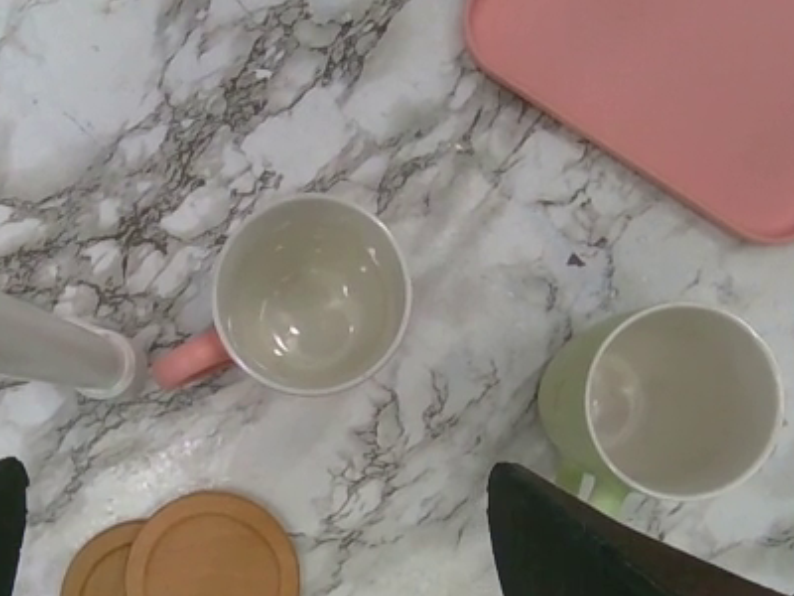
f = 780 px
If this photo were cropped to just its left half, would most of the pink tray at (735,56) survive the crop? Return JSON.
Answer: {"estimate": "no"}
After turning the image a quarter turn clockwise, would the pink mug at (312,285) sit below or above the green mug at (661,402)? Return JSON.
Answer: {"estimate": "above"}
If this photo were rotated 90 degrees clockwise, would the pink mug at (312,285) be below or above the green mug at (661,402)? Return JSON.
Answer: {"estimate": "above"}
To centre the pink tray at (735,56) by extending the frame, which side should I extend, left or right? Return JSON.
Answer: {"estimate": "right"}
